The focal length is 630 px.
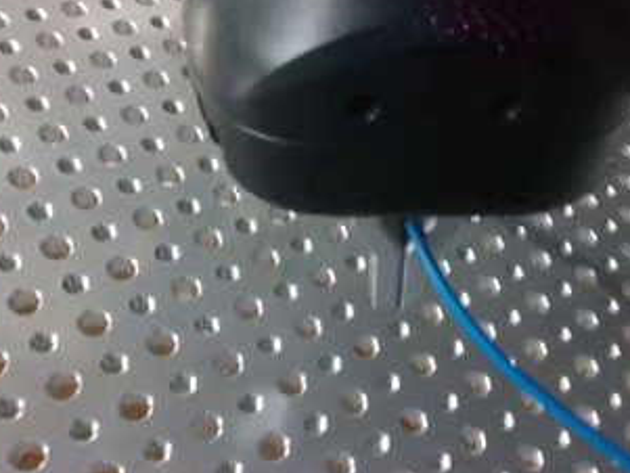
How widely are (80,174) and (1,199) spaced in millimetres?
25

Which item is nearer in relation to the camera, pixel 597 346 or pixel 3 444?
pixel 3 444

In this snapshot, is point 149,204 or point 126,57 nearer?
point 149,204

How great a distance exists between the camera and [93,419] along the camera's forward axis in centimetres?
17.5

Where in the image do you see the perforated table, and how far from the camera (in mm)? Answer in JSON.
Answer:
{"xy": [59, 306], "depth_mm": 190}

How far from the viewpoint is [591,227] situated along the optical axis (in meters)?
0.259

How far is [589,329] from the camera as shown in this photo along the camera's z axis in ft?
0.755

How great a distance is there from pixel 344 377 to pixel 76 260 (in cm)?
9.0

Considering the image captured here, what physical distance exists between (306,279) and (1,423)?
9.7 centimetres

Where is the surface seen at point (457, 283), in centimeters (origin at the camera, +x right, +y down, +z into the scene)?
(5.2, 1.7, 22.7)

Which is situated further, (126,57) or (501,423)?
(126,57)

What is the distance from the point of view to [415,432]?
0.635ft

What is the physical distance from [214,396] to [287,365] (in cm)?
2.4

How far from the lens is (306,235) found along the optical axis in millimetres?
223

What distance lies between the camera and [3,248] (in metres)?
0.196

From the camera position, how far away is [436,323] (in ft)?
0.712

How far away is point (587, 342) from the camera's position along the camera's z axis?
0.227 m

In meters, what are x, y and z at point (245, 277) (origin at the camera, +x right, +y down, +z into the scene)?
(-0.022, 0.013, 0.209)
